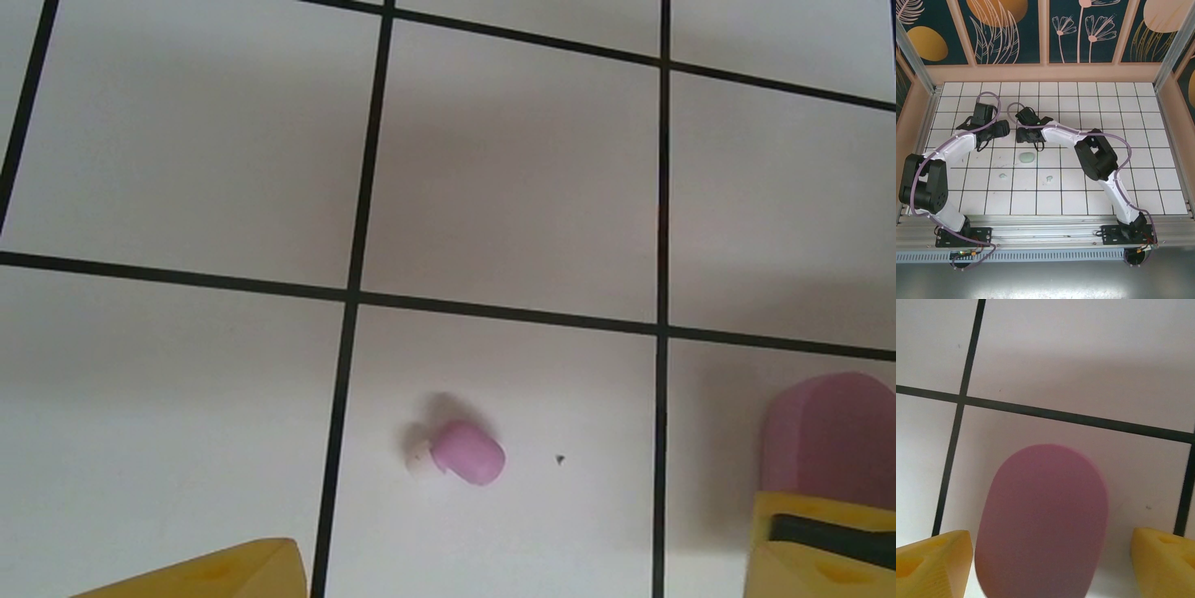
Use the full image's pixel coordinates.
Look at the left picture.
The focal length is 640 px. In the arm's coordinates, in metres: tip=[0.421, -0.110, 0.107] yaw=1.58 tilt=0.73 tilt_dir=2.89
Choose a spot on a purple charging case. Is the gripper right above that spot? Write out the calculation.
Purple charging case: at (836, 441)
Going straight down, the gripper lands at: (448, 533)
Gap right in the picture ≈ 0.112 m
Gap up in the picture ≈ 0.026 m
Picture right, in the arm's axes = (cos(yaw), sin(yaw)) = (cos(1.58), sin(1.58)) = (-0.009, 1.000)
Picture up, in the arm's axes = (-sin(yaw), cos(yaw)) = (-1.000, -0.009)
Move = gap right × picture right + gap up × picture up = 0.112 × (-0.009, 1.000) + 0.026 × (-1.000, -0.009) = (-0.027, 0.112) m
New position = tip + move = (0.421, -0.110) + (-0.027, 0.112) = (0.394, 0.002) m
Distance to move = √((-0.027)² + 0.112²) = 0.115 m
Lined up (within 0.02 m)? 0.115 ≥ 0.02, so no
